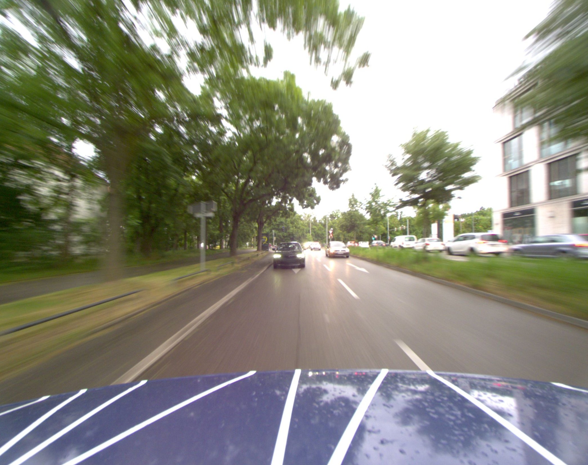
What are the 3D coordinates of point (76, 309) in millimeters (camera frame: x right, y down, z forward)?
(-4414, 1565, 5250)

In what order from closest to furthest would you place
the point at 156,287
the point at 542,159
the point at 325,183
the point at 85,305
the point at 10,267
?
the point at 85,305
the point at 156,287
the point at 10,267
the point at 325,183
the point at 542,159

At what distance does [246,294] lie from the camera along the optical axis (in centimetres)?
781

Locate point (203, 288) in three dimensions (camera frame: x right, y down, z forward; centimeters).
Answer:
(-304, 187, 860)

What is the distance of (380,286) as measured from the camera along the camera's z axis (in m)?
8.79

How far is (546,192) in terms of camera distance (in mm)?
22788

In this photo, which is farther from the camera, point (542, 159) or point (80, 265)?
point (542, 159)

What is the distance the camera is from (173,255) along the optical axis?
1987 centimetres

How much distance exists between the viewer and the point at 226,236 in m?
38.5

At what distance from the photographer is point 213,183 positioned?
2169 centimetres

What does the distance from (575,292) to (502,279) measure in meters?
1.32

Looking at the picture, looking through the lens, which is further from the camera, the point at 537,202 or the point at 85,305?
the point at 537,202

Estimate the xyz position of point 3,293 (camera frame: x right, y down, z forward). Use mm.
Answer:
(-7960, 1674, 7148)

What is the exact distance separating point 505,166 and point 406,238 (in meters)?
12.9

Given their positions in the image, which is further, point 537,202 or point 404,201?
point 537,202

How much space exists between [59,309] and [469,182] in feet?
44.4

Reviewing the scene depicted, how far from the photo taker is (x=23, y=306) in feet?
17.8

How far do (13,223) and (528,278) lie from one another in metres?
17.6

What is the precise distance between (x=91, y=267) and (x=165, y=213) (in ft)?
18.8

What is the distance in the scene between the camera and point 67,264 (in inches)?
472

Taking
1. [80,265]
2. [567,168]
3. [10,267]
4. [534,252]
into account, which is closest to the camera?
[10,267]

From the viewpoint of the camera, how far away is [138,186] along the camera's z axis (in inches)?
482

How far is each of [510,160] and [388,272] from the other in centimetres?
2545
